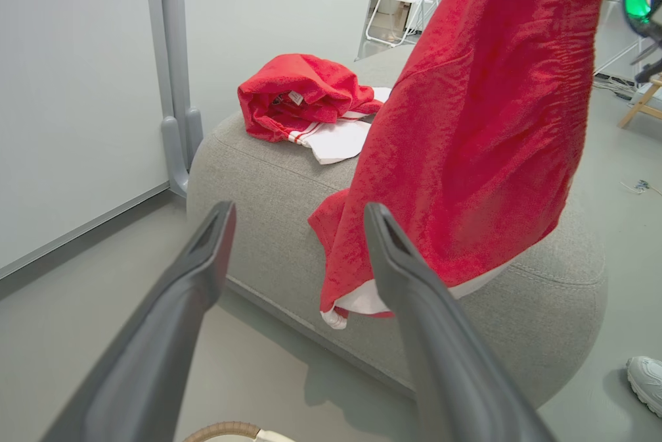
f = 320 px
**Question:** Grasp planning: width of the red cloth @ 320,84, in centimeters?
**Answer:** 10 centimeters

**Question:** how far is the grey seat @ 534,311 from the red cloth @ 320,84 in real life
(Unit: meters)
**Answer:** 0.34 meters

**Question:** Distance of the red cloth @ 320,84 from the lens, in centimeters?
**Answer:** 40 centimeters

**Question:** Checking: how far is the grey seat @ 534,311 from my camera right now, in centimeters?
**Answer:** 31 centimeters

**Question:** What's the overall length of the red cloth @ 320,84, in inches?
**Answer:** 7 inches

